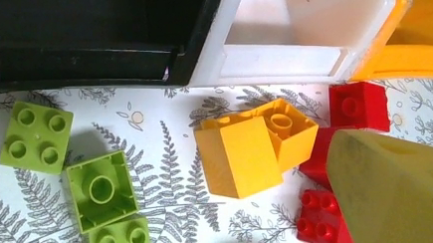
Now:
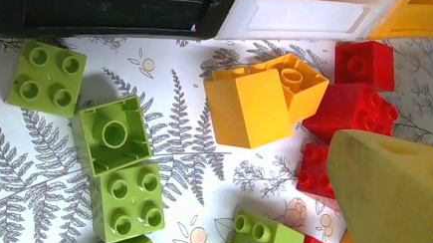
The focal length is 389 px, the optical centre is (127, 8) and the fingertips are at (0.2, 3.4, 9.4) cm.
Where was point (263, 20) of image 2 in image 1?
[234, 67]
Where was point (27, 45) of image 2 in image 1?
[16, 106]
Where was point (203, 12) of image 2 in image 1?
[172, 62]
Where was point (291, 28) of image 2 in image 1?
[267, 73]
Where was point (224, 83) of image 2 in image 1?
[212, 132]
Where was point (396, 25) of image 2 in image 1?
[378, 66]
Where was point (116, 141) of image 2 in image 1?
[104, 197]
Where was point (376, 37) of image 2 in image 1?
[362, 78]
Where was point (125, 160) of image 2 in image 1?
[114, 215]
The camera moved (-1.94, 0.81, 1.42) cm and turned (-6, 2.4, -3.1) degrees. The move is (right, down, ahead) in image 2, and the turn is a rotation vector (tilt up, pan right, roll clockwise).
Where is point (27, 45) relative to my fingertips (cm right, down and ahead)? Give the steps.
Match in image 1: (16, 106)
Lens distortion: small
Corrected for the turn = (16, 106) rotated by (6, -2.4, 3.1) degrees = (-3, 58)
Parallax in x = -3 − 27 = -30 px
Pixels from centre = -3 − 127 = -130 px
Depth = (focal length × move right − pixels from centre × move ahead) / parallax = (389 × (-1.94) − (-130) × 1.42) / (-30) = (-754.66 − (-184.6)) / (-30) = -570.06 / (-30) = 19.0 cm
Right of the camera = (x − centre x) × depth / focal length = (27 − 127) × 19.0 / 389 = -4.9 cm
Down from the camera = (y − centre y) × depth / focal length = (45 − 8) × 19.0 / 389 = 1.8 cm
From the fingertips = (right, down, depth) − fingertips = (-4.9, 1.8, 19.0) − (0.2, 3.4, 9.4) = (-5.1, -1.6, 9.6) cm
Between the fingers? no
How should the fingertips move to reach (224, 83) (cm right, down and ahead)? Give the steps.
Match in image 1: (212, 132)
Lens distortion: small
Corrected for the turn = (212, 132) rotated by (6, -2.4, 3.1) degrees = (187, 91)
Parallax in x = 187 − 224 = -37 px
Pixels from centre = 187 − 127 = 60 px
Depth = (focal length × move right − pixels from centre × move ahead) / parallax = (389 × (-1.94) − 60 × 1.42) / (-37) = (-754.66 − 85.2) / (-37) = -839.86 / (-37) = 22.7 cm
Right of the camera = (x − centre x) × depth / focal length = (224 − 127) × 22.7 / 389 = 5.7 cm
Down from the camera = (y − centre y) × depth / focal length = (83 − 8) × 22.7 / 389 = 4.4 cm
From the fingertips = (right, down, depth) − fingertips = (5.7, 4.4, 22.7) − (0.2, 3.4, 9.4) = (5.5, 1.0, 13.3) cm
Between the fingers? no
